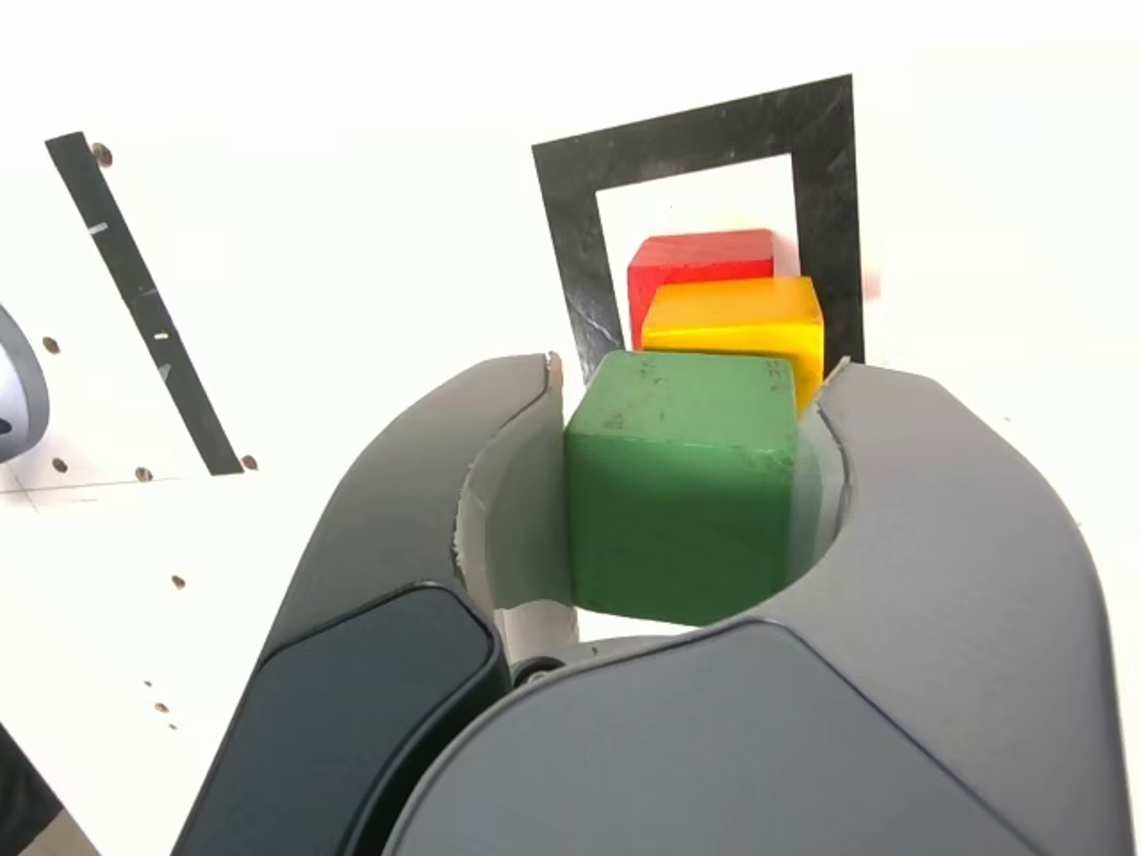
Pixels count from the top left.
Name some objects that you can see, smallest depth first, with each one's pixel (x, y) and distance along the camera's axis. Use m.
- yellow cube: [781, 316]; 0.157 m
- red cube: [742, 254]; 0.195 m

